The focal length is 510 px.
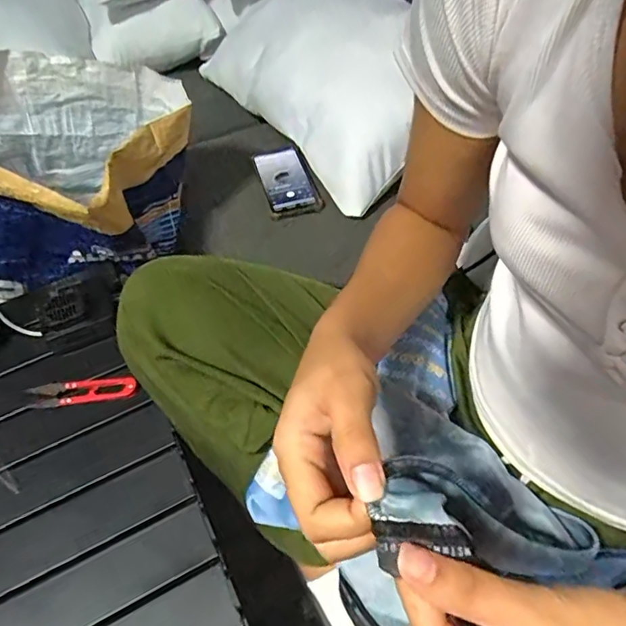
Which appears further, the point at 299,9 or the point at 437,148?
the point at 299,9

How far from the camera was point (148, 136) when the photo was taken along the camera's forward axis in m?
0.591

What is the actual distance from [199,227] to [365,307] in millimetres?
489

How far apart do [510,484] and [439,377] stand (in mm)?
106

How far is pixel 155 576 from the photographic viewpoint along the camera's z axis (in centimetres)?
42.6

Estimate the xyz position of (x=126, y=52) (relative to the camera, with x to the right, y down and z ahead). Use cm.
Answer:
(-34.9, -48.8, 95.3)

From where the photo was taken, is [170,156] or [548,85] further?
[170,156]

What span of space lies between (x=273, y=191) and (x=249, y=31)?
0.318 metres

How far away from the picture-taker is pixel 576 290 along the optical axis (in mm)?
251

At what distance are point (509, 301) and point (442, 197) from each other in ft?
0.307

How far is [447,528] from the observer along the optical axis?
20.6 centimetres

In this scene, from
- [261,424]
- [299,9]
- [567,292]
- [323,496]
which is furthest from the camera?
[299,9]

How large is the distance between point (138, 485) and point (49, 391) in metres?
0.155

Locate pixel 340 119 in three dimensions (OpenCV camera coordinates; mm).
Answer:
(39, -275, 723)

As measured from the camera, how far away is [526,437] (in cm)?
36.6

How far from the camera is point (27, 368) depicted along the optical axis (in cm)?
56.6

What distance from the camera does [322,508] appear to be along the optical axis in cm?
21.8

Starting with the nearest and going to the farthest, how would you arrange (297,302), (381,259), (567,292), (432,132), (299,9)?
1. (567,292)
2. (432,132)
3. (381,259)
4. (297,302)
5. (299,9)

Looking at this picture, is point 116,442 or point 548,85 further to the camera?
point 116,442

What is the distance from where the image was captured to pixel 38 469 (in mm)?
495

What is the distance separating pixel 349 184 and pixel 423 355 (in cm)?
35.3

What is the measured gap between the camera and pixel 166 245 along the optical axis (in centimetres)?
73.5

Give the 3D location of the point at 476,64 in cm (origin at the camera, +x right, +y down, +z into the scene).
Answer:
(8.1, -12.4, 25.3)
